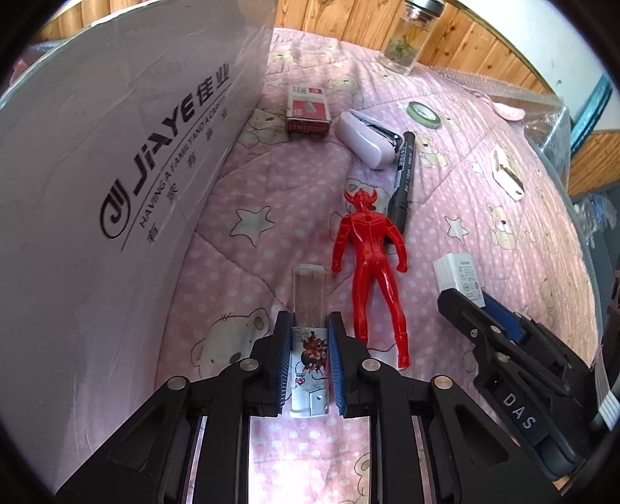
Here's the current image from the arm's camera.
viewer distance to point (126, 377)	0.066 m
point (386, 140)/point (334, 342) farther from lens	Point (386, 140)
point (395, 221) observed depth	0.156 m
point (285, 182) observed depth	0.161 m
point (133, 280) distance to camera	0.072 m
